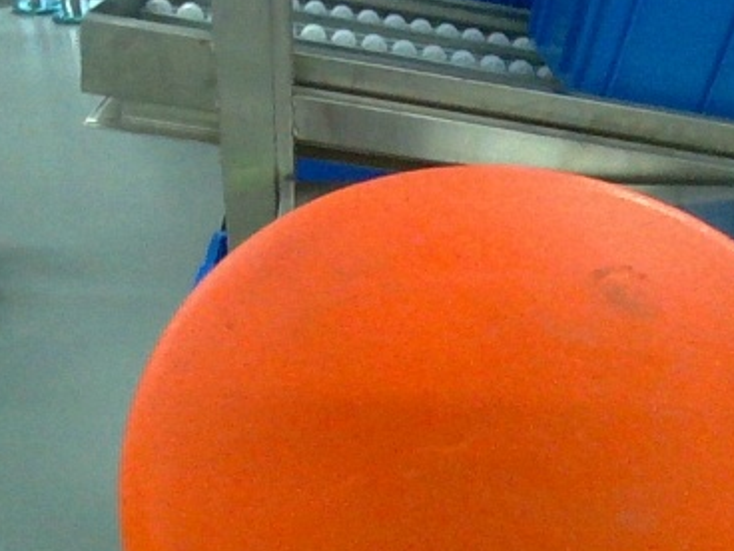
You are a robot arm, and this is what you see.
Straight-line distance, the big smooth orange rounded capacitor at (537, 466) to the surface at (274, 208): 0.70 m.
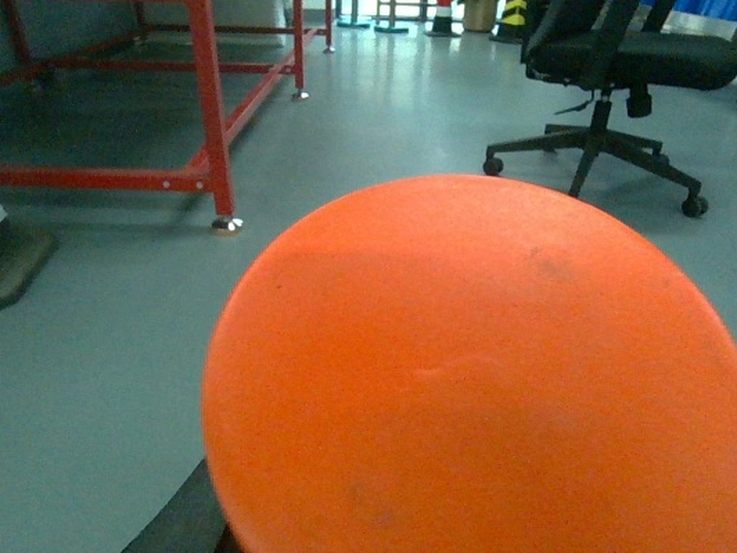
Straight-line distance, the surface at (214, 162) to the orange disc at (484, 391): 1.32 m.
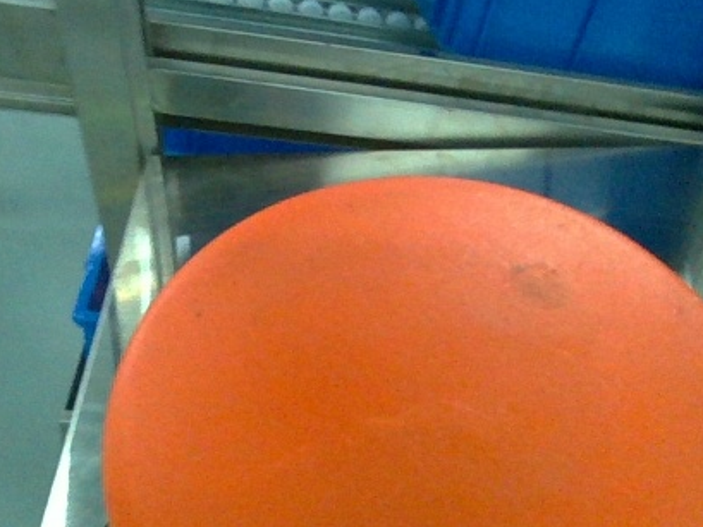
Straight-line distance, the surface at (14, 79) to the round orange disc at (454, 452): 0.67 m.
